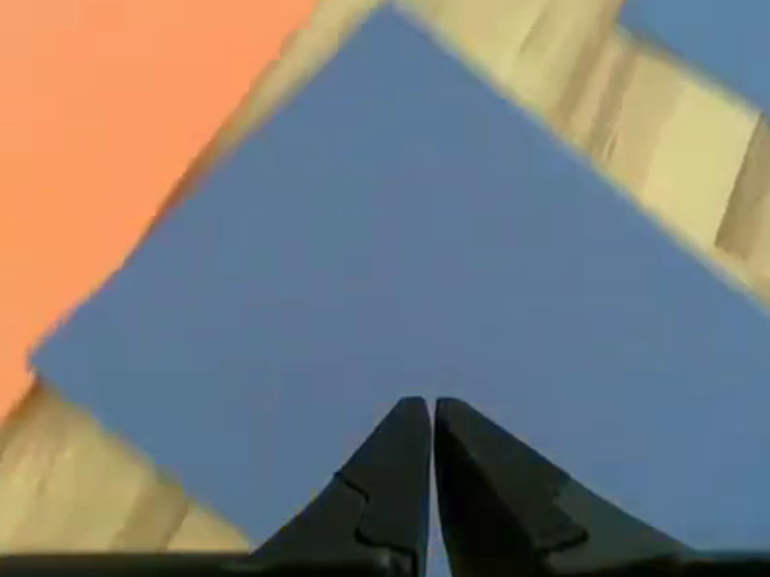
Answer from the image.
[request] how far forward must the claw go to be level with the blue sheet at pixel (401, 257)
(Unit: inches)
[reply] ~6.9 in
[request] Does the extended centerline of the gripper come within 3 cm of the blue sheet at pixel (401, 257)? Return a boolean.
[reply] True
